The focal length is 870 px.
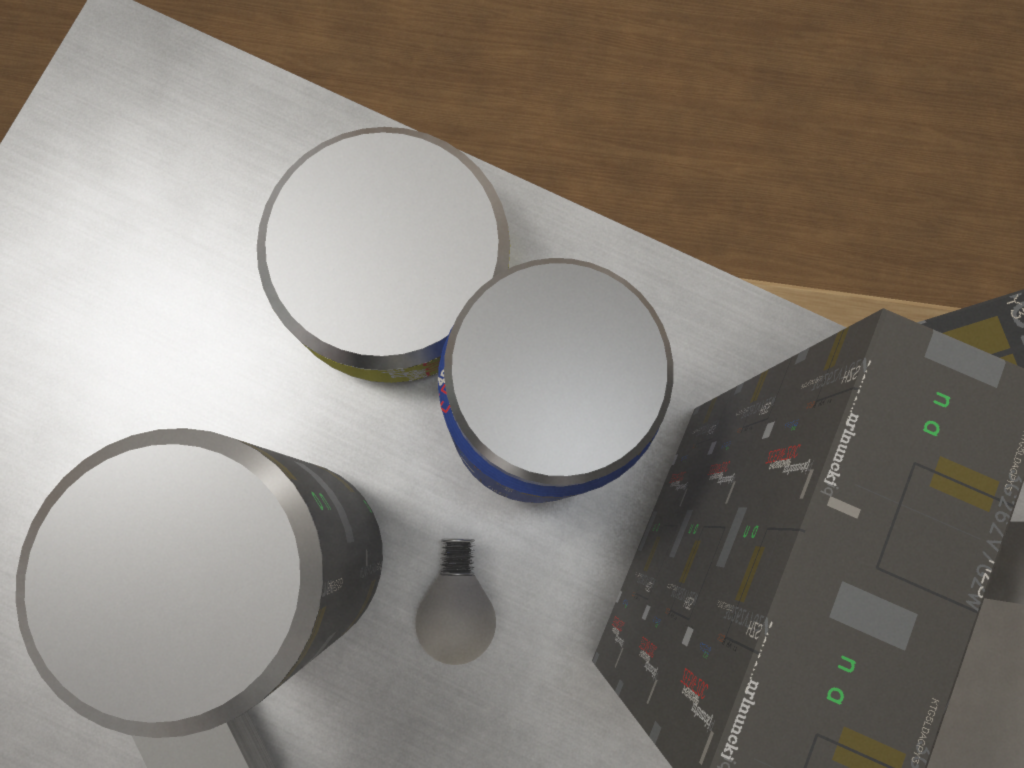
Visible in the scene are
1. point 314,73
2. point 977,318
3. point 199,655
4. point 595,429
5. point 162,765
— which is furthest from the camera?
point 314,73

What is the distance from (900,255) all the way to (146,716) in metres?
1.104

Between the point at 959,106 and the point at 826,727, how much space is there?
3.906 feet

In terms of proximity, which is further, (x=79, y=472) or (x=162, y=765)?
(x=162, y=765)

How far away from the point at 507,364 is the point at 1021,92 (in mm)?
1207

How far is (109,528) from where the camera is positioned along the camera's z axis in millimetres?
186

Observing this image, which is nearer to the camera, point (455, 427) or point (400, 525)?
point (455, 427)

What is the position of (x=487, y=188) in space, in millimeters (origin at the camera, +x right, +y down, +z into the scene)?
(-8, -66, 293)

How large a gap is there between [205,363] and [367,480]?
0.073m

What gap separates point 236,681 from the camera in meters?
0.182

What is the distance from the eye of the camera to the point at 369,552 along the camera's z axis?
268 mm

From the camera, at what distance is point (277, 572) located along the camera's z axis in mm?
186

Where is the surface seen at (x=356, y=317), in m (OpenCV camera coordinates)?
(-0.051, -0.022, 0.284)

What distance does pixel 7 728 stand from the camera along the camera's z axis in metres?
0.294

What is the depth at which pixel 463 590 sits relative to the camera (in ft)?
0.931

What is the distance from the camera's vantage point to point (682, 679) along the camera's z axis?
19.0cm

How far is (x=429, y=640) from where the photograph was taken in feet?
0.918
